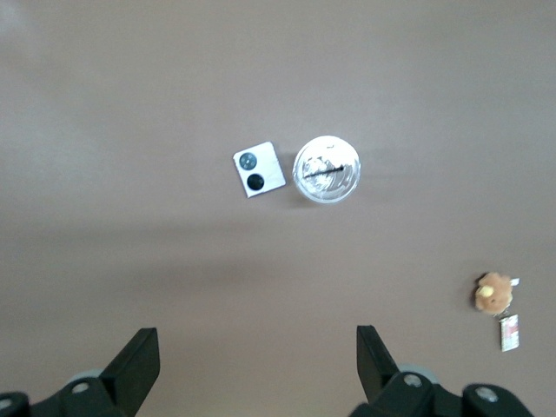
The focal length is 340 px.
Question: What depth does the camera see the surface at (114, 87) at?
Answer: approximately 23.9 inches

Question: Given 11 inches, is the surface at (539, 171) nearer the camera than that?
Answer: no

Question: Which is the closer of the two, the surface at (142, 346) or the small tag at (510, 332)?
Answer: the surface at (142, 346)

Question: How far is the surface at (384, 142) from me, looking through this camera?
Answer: approximately 24.7 inches

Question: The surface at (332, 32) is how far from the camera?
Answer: approximately 23.7 inches

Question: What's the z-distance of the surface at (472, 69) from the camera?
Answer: approximately 24.1 inches

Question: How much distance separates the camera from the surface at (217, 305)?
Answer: approximately 25.8 inches

